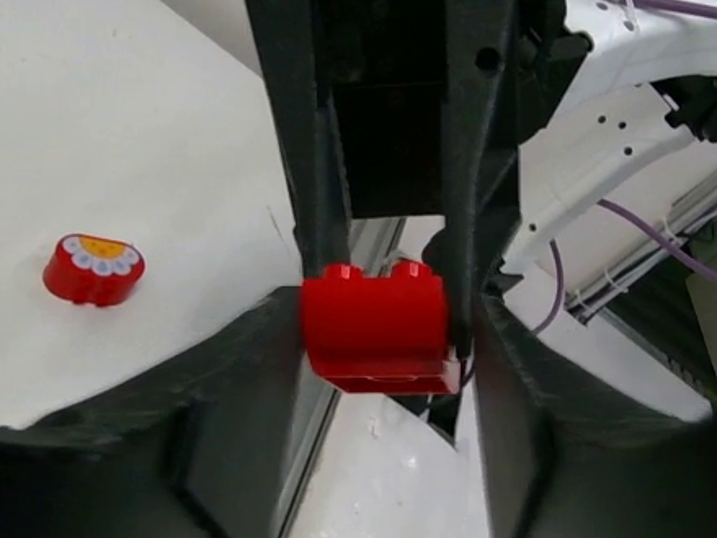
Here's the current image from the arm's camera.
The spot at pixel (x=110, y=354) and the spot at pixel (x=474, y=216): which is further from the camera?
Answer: the spot at pixel (x=110, y=354)
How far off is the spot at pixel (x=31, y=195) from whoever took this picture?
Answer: about 52.1 cm
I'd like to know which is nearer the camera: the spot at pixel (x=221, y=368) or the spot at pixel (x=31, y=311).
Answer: the spot at pixel (x=221, y=368)
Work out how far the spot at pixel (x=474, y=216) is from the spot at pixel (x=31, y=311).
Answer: about 39.2 cm
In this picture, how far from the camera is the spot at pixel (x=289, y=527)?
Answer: about 47.8 cm
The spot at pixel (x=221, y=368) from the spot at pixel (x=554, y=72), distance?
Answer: about 28.4 cm
